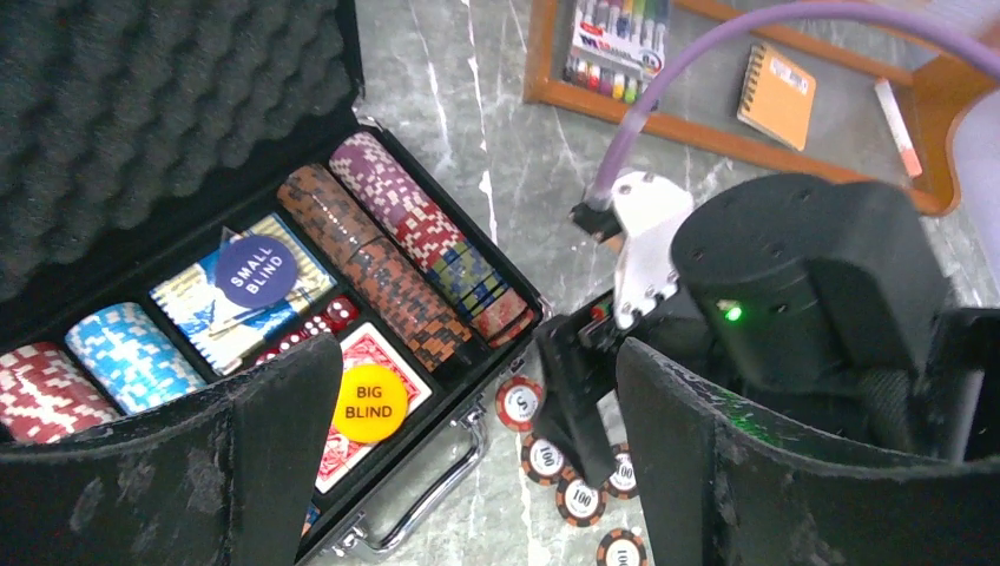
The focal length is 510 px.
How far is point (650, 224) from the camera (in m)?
0.247
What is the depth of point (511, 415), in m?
0.377
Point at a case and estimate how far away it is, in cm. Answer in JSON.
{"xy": [175, 100], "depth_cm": 27.2}
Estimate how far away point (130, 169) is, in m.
0.282
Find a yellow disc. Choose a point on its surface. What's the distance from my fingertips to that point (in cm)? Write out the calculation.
Where the fingertips would meet: at (477, 346), depth: about 14.9 cm
Yellow disc: at (373, 403), depth: about 32.0 cm
Forward = object depth - fingertip depth = 32.0 - 14.9 = 17.1 cm
Right of the fingertips: about -7.3 cm
Down from the fingertips: about 5.7 cm
Distance = sqrt(forward^2 + right^2 + down^2) = sqrt(17.1^2 + (-7.3)^2 + 5.7^2) = 19.4 cm
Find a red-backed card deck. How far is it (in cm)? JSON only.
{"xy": [366, 347], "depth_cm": 33.7}
